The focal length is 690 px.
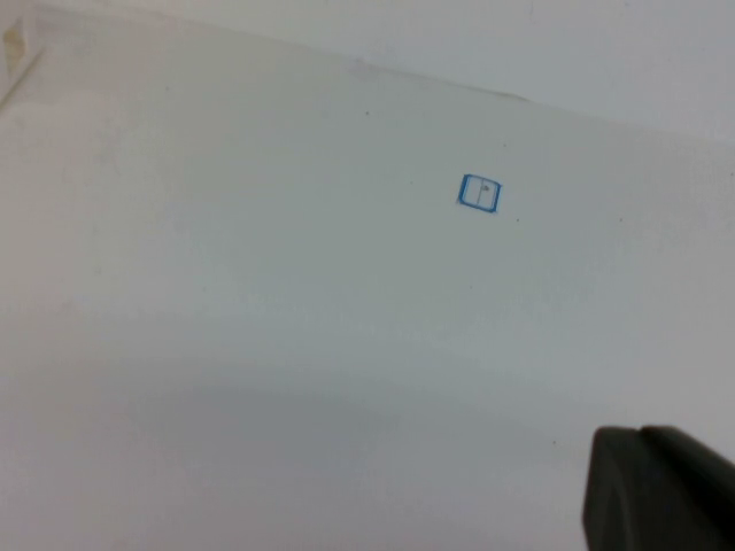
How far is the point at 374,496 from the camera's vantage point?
0.931 feet

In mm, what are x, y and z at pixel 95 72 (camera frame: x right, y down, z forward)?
(-173, -139, 461)

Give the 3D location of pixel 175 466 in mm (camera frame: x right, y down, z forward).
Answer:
(-72, 72, 274)

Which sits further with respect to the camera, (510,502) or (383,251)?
(383,251)

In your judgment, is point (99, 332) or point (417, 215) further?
point (417, 215)

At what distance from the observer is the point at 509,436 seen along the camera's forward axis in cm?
32.0

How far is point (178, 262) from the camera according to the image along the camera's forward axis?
1.152ft

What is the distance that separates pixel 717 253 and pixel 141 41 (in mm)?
422

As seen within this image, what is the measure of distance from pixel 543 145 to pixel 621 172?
0.060 m

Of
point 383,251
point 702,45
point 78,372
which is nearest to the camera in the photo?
point 78,372

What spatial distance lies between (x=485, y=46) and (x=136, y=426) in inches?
14.90

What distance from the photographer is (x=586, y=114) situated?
1.804 ft

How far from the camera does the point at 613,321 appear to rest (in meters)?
0.393

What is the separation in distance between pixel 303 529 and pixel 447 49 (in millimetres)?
381

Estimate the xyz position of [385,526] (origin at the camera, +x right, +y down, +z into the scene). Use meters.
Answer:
(0.011, 0.096, 0.276)

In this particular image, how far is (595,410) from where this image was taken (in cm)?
34.2

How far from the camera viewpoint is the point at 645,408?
1.131ft

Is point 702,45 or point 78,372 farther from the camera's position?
point 702,45

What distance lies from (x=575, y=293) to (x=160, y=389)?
0.785 ft

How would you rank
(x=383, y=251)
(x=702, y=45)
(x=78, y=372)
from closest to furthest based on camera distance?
(x=78, y=372), (x=383, y=251), (x=702, y=45)

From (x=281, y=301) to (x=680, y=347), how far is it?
0.224m

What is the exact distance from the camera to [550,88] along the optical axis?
1.760 ft

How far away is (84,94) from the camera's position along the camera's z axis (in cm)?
44.2
